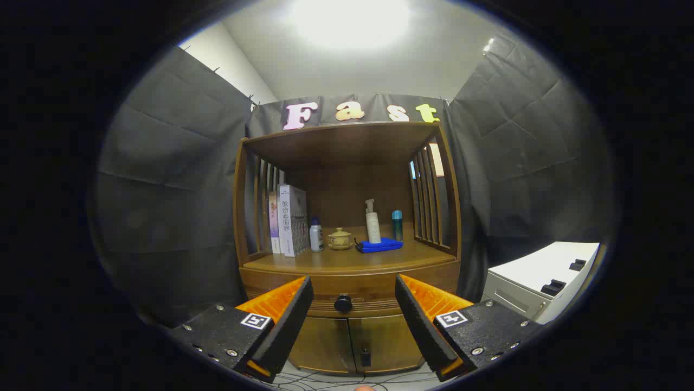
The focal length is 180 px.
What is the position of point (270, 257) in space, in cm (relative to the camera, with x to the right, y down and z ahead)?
(-24.3, 18.6, 46.3)

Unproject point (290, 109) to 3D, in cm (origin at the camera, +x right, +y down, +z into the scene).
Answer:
(-53.9, -93.3, 128.5)

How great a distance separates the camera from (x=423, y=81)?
1.55 meters

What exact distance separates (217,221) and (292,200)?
2.084ft

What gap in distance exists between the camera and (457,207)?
0.34 meters

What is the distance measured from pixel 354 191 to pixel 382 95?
4.282ft

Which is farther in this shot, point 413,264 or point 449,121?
point 449,121

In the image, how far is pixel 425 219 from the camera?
1.779 feet

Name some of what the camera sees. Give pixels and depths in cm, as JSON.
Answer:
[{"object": "closed brown wooden drawer", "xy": [379, 285], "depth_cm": 33.2}, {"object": "blue cloth", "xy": [380, 247], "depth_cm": 52.0}, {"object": "wooden worktop", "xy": [336, 260], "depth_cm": 44.2}]

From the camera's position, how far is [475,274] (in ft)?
2.99

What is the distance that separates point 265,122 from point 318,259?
1.35 meters

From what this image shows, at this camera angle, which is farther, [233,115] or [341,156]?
[233,115]

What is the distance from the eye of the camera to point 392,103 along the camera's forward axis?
1.34 metres

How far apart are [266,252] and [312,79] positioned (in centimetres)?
227.2

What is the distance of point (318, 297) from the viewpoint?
0.33 m

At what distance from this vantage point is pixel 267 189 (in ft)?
1.81

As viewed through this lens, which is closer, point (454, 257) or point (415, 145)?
point (454, 257)

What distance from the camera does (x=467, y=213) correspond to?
104.9 centimetres
